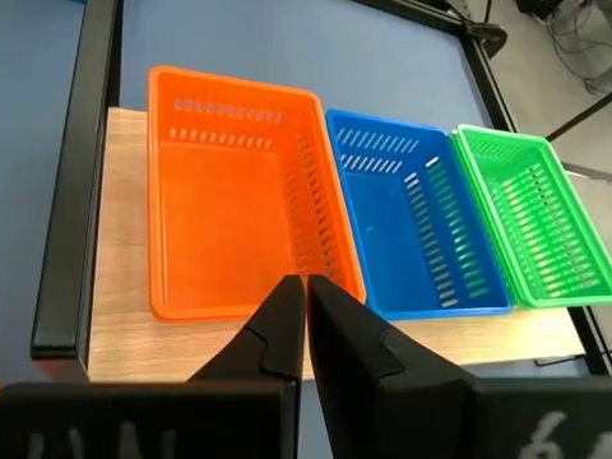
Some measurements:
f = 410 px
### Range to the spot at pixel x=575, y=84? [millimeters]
Estimated at 3206 mm.

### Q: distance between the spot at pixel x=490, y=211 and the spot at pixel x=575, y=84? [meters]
Roughly 3.598 m.

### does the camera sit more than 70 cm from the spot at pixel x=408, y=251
no

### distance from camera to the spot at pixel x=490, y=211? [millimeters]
About 313 mm.

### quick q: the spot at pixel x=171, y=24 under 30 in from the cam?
yes

